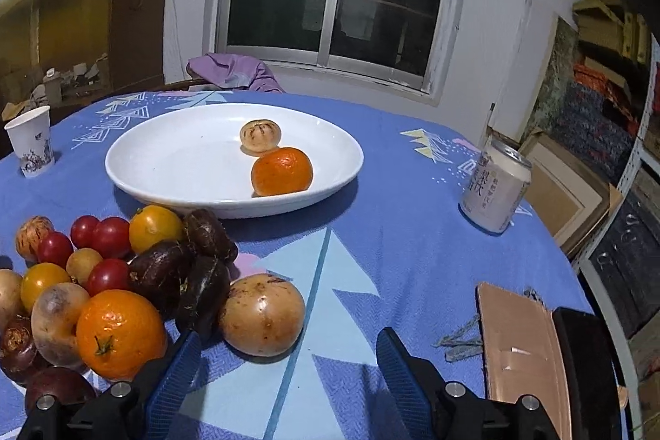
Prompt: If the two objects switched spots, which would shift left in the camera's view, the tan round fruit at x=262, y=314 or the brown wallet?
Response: the brown wallet

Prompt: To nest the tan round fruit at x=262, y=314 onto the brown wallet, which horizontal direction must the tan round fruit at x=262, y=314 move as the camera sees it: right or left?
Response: right

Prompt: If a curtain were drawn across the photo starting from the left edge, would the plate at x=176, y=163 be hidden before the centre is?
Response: yes

